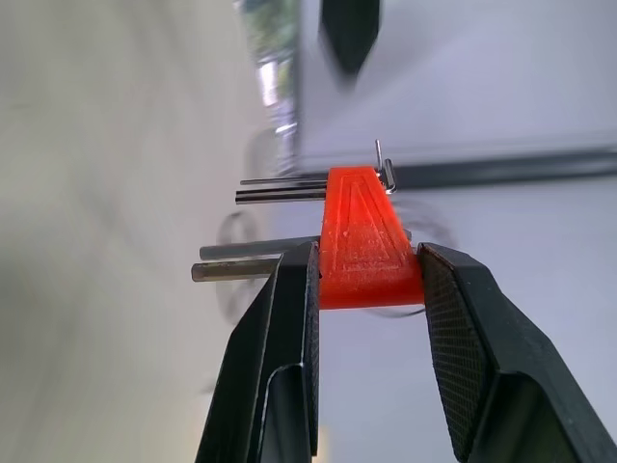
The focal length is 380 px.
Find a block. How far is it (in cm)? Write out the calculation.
Location: (362, 240)
Edge pixels: (321, 238), (407, 235)
Size in the image = sqrt((407 - 321)**2 + (238 - 235)**2) = 86 px
Actual size ~ 2.4 cm
Distance = focal length * actual size / size in the image = 380 * 2.4 / 86 = 10.6 cm
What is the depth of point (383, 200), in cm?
12.1
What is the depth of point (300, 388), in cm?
6.2
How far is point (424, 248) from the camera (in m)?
0.094
